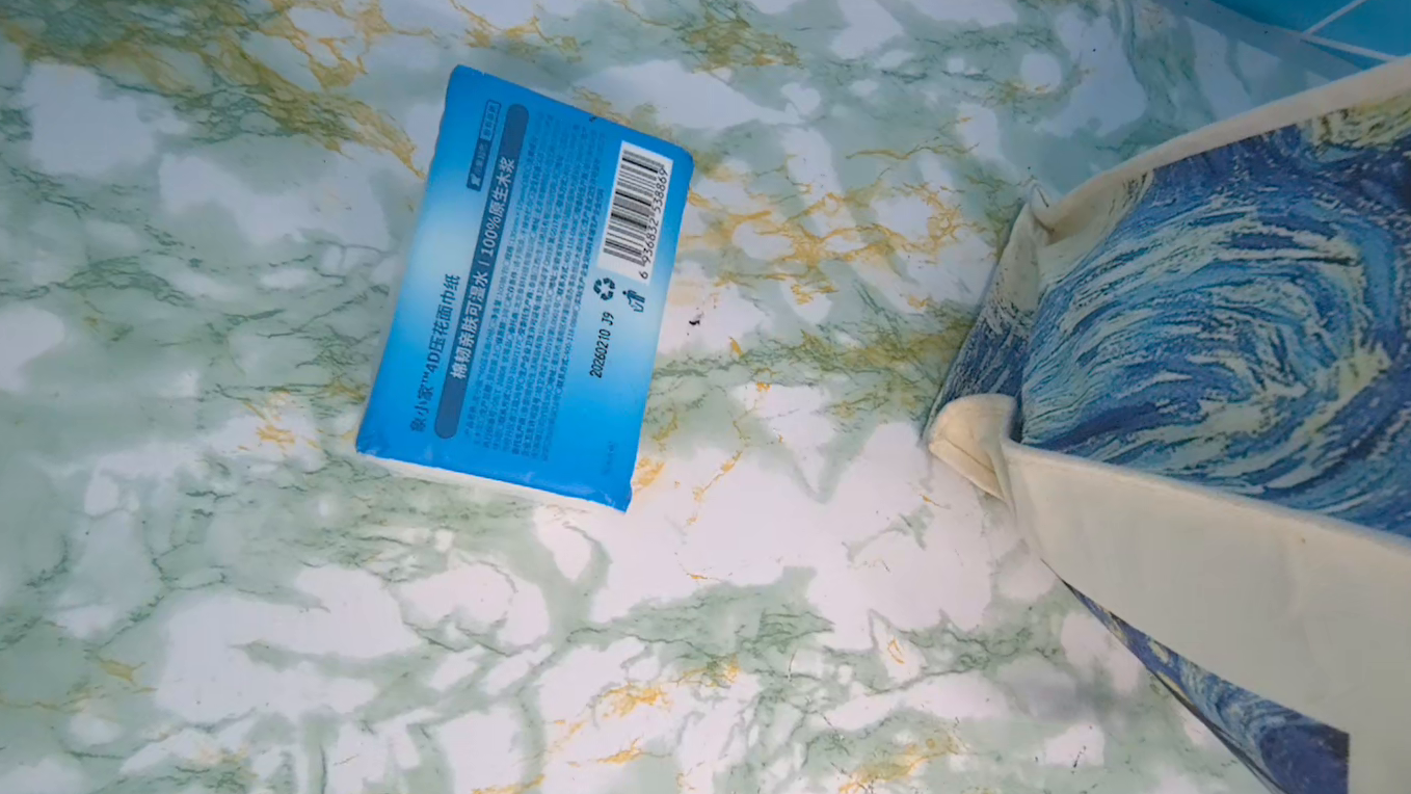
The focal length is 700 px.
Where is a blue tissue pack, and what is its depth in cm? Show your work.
Location: (523, 341)
Opposite edges: (490, 479), (585, 113)
Size in the image = sqrt((585 - 490)^2 + (479 - 113)^2) = 378 px
Real size ≈ 12.8 cm
Distance from the camera = focal length * real size / size in the image = 700 * 12.8 / 378 = 23.7 cm
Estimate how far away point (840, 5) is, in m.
0.364
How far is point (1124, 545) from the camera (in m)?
0.246
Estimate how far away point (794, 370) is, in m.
0.339
